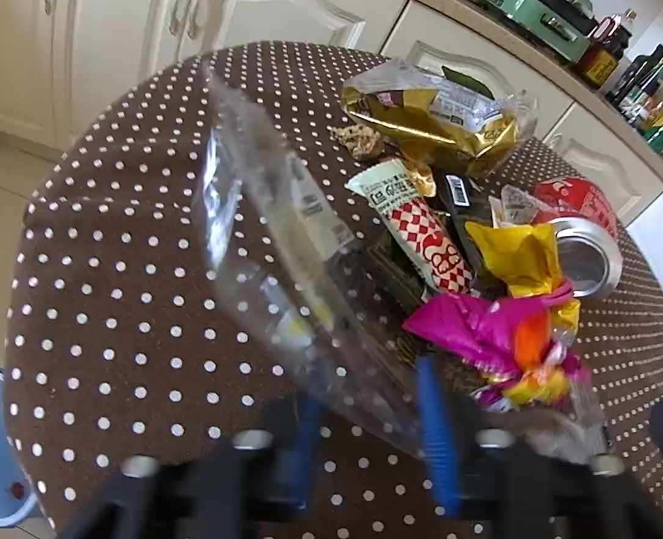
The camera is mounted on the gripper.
Prompt: Is the point at (458, 114) nearer the camera than the point at (214, 341) is? Reply YES or NO.
Response: NO.

Prompt: Is the point at (290, 299) nearer the camera than the point at (537, 64) is? Reply YES or NO.
Response: YES.

Prompt: Is the point at (149, 307) nearer the camera than the point at (122, 445) is? Reply YES or NO.
Response: NO.

